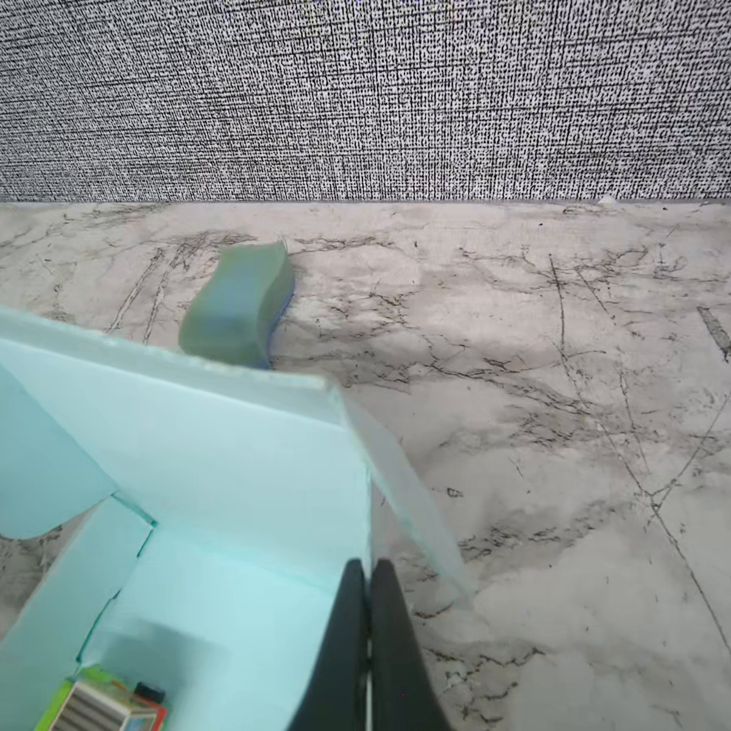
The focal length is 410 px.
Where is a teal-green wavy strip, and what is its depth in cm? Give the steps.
Position in the image: (236, 309)
Edge pixels: (202, 288), (283, 312)
Size in pixels = sqrt((283 - 202)**2 + (312 - 288)**2) = 84 px
Actual size ~ 6.4 cm
Depth = focal length * actual size / size in pixels = 410 * 6.4 / 84 = 31.2 cm
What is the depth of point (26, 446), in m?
0.15
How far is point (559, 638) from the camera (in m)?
0.18
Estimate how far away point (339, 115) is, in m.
0.42
